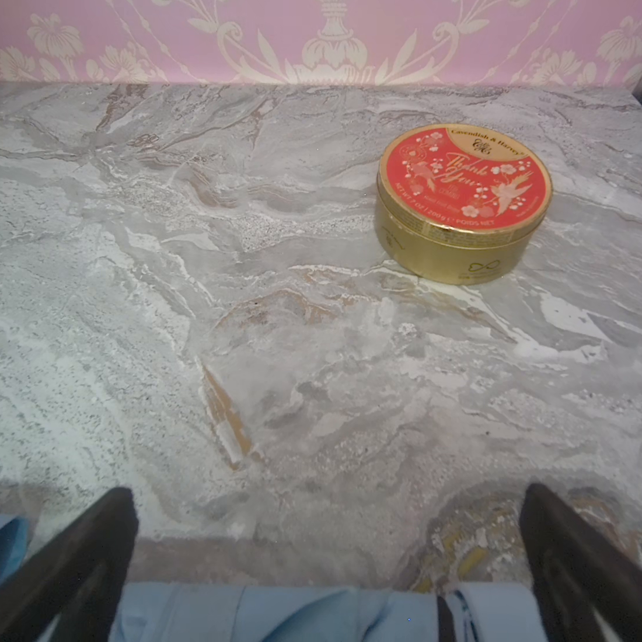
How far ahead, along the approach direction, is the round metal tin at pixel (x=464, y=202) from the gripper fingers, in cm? 15
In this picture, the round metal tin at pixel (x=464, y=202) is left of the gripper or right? right
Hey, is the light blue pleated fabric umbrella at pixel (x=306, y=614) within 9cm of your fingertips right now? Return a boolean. true
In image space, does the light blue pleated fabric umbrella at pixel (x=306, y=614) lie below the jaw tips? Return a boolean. true
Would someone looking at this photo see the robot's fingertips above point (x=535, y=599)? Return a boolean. true
